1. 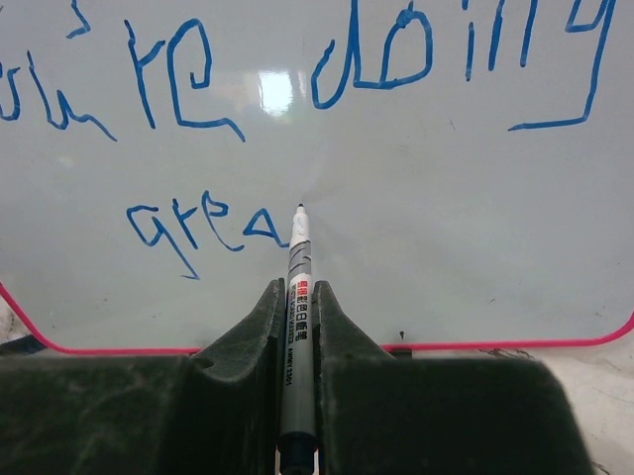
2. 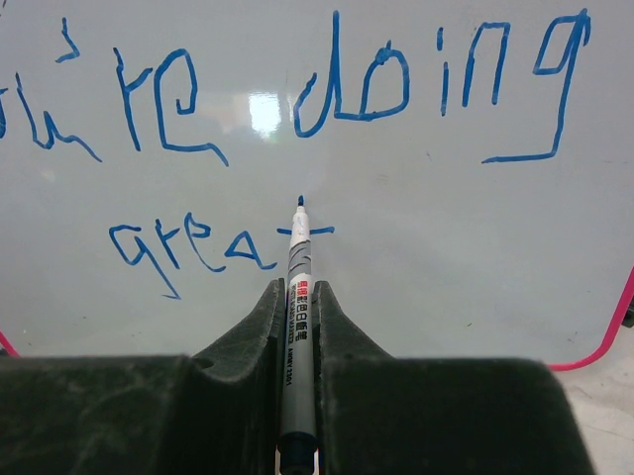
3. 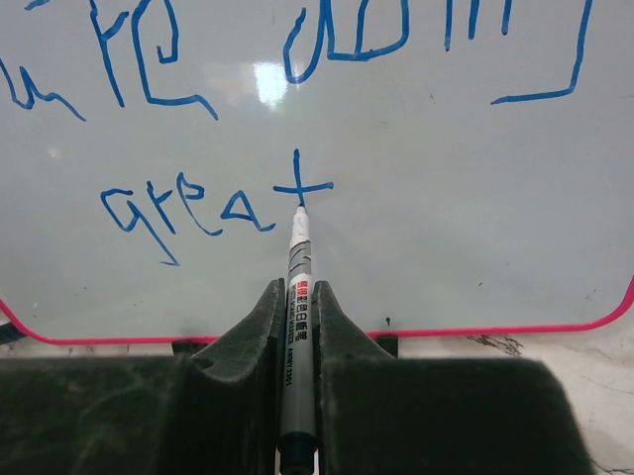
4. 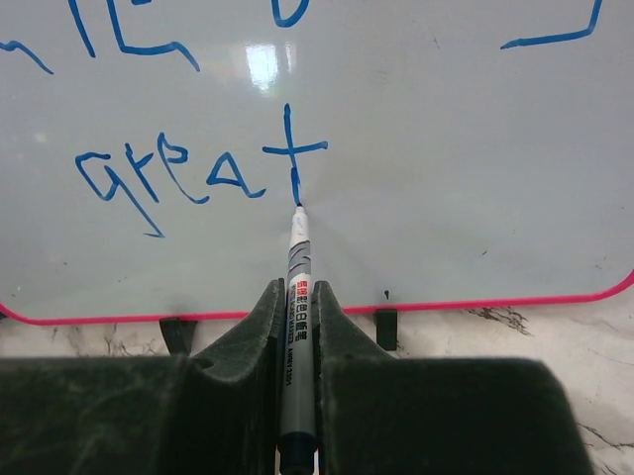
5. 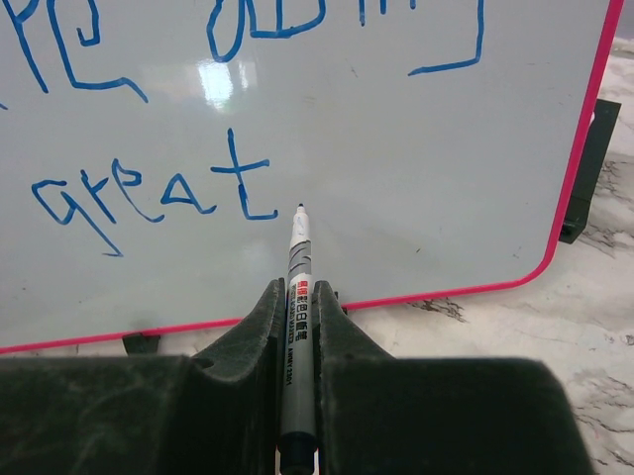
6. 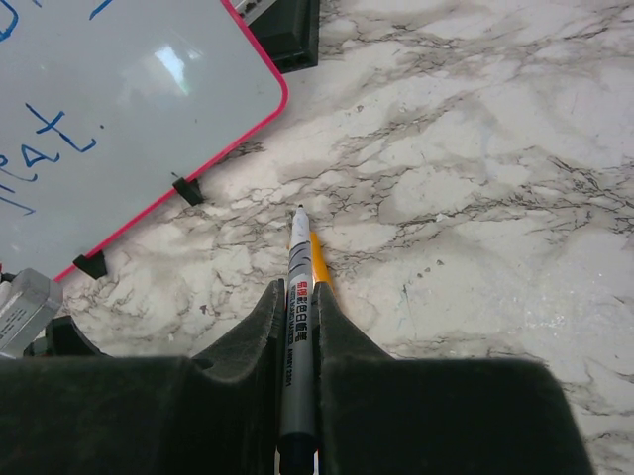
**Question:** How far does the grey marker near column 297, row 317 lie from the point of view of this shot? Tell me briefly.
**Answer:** Around 12.1 cm.

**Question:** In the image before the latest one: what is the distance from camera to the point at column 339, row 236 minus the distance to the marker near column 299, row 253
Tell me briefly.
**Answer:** 6.5 cm more distance.

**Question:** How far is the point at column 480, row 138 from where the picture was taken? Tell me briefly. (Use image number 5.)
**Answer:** Roughly 19.5 cm from the viewpoint.

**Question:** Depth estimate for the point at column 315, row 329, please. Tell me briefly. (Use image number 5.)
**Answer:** Maybe 10.5 cm.

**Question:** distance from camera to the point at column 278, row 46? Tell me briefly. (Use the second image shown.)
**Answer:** Roughly 16.6 cm.

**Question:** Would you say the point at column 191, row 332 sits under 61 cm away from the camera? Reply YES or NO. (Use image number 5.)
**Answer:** YES.

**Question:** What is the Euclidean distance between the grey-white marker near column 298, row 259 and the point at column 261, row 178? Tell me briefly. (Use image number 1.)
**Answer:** About 6.2 cm apart.

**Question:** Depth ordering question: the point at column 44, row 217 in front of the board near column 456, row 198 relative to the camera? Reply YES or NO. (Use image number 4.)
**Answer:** NO.

